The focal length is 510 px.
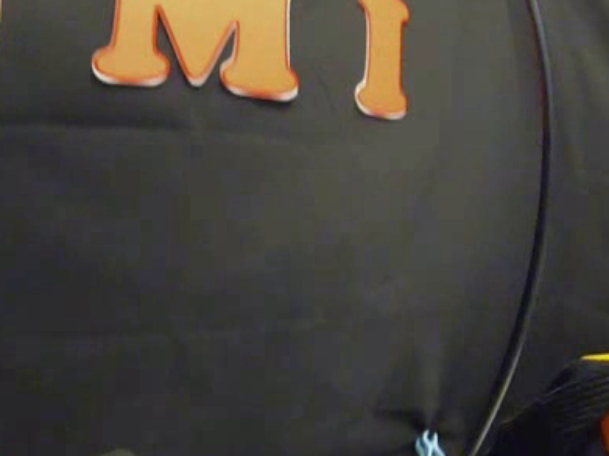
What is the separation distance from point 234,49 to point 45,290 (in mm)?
512

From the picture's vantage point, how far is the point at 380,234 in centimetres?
96.1

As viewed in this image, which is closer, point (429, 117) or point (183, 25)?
point (183, 25)

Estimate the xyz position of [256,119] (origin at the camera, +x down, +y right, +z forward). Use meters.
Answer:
(-0.189, -0.066, 0.760)

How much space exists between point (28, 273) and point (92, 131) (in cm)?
25.9

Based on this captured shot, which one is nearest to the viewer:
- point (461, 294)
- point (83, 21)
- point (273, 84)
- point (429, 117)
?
point (83, 21)

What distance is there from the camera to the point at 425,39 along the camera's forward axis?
3.000 feet

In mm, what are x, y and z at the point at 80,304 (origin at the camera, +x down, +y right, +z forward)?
(135, -341, 700)

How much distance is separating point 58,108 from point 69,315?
1.193 feet

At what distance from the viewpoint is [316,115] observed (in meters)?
0.814

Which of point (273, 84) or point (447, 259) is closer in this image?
point (273, 84)

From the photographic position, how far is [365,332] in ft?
3.387

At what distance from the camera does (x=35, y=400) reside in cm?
70.4

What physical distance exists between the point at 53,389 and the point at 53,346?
101 millimetres

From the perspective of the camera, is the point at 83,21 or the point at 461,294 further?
the point at 461,294

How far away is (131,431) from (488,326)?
3.152 ft

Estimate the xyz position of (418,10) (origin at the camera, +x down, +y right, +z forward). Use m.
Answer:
(-0.467, 0.277, 0.895)

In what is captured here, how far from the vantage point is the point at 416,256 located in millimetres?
1035

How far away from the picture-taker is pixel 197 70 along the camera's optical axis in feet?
2.292

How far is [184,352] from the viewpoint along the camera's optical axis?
0.824 m

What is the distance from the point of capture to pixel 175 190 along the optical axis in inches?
28.54

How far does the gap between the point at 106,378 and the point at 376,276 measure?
21.88 inches

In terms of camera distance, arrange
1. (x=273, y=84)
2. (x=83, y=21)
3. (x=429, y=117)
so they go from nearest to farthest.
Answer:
(x=83, y=21), (x=273, y=84), (x=429, y=117)
